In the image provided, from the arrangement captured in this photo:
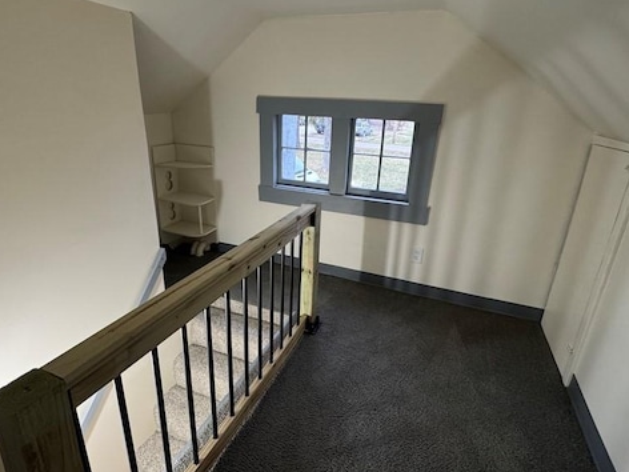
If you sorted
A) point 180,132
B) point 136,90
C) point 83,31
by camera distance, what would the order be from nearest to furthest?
1. point 83,31
2. point 136,90
3. point 180,132

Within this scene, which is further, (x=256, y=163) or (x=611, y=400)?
(x=256, y=163)

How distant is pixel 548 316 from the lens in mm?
2371

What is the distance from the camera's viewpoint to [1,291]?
59.4 inches

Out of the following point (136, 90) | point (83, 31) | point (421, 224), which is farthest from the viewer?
point (421, 224)

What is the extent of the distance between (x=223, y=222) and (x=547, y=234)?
265cm

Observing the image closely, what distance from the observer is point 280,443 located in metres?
1.51

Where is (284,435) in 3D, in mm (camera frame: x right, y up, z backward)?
(-131, -856, -1546)

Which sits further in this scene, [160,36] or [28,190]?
[160,36]

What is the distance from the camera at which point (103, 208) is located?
191 centimetres

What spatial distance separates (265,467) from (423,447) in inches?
26.6

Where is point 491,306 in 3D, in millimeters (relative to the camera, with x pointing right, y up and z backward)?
(1312, -513, -2625)

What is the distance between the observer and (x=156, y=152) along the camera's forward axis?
3051 millimetres

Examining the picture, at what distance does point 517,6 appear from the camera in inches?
47.7

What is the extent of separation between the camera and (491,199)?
2391 millimetres

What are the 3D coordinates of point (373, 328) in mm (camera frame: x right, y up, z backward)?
(393, -610, -2352)

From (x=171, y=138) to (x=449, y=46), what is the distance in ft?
8.01

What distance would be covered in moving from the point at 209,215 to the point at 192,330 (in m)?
1.30

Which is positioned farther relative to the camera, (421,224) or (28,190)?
(421,224)

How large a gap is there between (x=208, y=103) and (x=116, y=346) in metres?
2.62

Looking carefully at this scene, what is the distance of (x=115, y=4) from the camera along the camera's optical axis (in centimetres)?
172

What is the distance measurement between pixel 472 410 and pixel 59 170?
2.31 m

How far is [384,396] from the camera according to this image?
5.93ft
